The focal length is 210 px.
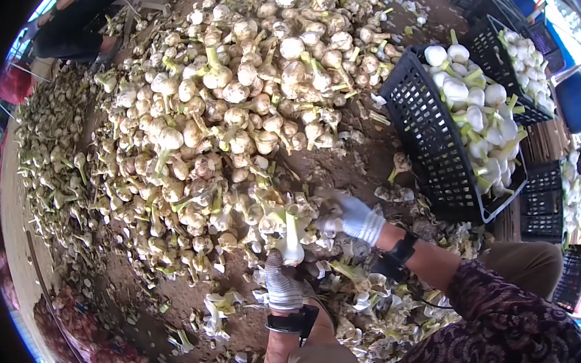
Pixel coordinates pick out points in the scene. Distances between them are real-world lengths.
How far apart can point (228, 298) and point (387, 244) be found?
0.448m

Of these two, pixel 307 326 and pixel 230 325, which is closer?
pixel 307 326

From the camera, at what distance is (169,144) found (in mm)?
418

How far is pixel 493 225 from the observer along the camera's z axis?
19.40 inches

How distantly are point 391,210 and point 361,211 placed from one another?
0.249 meters

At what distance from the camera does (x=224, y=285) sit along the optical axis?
0.519 m

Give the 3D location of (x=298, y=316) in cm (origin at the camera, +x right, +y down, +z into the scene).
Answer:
(1.0, 24.4, 32.8)

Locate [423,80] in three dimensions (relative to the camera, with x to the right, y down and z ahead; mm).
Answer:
(289, -224, 361)

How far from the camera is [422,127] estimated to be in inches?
17.83

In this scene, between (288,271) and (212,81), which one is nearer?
(288,271)

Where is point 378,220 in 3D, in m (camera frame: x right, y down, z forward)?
(0.150, 0.068, 0.339)

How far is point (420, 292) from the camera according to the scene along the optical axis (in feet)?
1.559

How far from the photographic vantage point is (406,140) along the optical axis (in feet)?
1.766

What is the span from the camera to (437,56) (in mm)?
352

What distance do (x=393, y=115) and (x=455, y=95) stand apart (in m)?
0.241

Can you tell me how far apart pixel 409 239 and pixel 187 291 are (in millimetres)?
599

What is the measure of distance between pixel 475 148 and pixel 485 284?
0.304m

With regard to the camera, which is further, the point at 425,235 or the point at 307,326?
the point at 425,235

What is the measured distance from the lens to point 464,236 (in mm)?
491

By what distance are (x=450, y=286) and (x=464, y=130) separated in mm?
321

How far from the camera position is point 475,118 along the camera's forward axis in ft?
0.957
